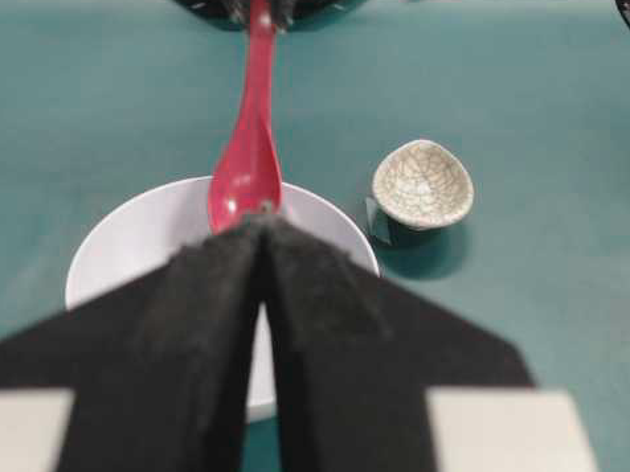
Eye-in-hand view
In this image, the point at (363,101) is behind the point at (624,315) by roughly 14.3 cm.
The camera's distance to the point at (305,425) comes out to 6.3 cm.
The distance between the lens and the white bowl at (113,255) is 46.1 cm.
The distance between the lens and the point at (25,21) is 70.1 cm.
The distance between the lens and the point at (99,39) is 68.7 cm.
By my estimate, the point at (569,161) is 60.4 cm from the camera.
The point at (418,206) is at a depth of 53.2 cm.
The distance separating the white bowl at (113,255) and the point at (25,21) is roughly 33.7 cm.
